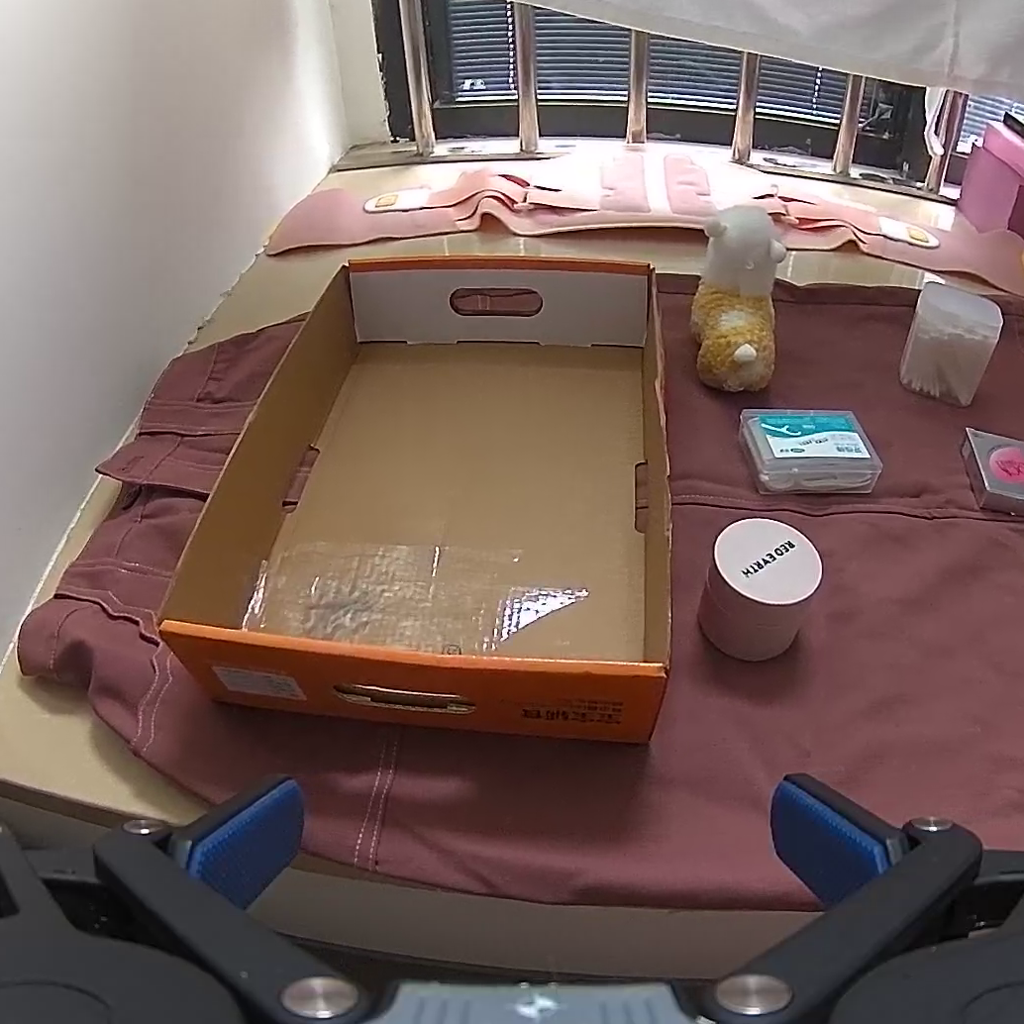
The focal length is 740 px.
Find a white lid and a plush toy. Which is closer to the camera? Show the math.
White lid: pixel (762, 585), depth ≈ 33.8 cm
Plush toy: pixel (735, 301), depth ≈ 47.9 cm
Depths: 33.8 < 47.9
Answer: white lid
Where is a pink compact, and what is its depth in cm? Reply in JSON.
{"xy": [1016, 470], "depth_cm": 42.7}
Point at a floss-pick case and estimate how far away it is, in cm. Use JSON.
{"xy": [810, 449], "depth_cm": 42.7}
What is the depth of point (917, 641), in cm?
37.1
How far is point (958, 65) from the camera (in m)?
0.562
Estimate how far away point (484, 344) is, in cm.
53.4
